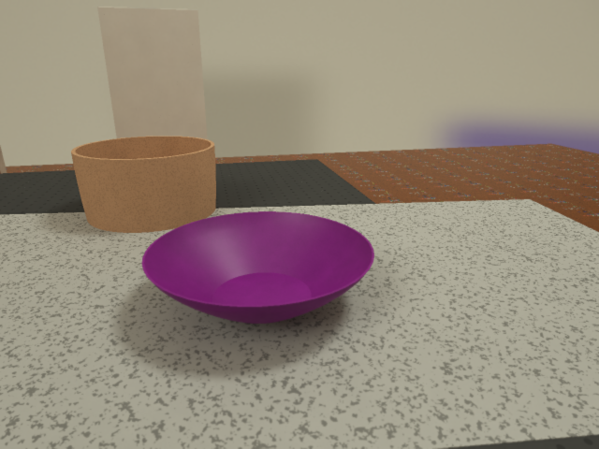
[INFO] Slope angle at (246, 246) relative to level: 39 deg
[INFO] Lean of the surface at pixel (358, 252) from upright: 41 deg
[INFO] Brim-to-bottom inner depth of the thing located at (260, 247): 1.4 inches
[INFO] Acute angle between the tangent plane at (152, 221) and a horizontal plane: 86 deg
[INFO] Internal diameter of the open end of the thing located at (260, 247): 5.8 inches
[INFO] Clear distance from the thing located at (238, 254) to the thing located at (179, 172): 3.5 inches
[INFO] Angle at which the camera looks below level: 20 deg
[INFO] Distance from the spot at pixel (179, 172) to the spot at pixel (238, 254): 4.8 inches
